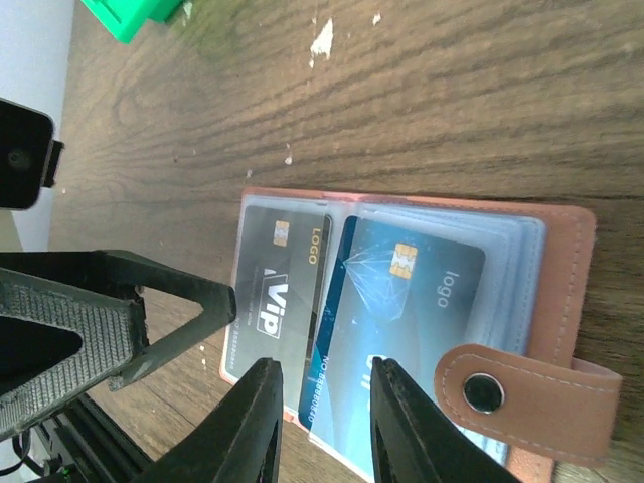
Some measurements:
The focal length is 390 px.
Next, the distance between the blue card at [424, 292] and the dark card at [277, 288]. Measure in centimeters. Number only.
7.5

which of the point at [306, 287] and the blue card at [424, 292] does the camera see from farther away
point at [306, 287]

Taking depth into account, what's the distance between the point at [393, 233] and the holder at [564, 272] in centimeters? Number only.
5.2

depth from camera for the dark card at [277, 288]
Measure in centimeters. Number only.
18.0

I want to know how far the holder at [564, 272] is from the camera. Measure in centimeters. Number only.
10.9

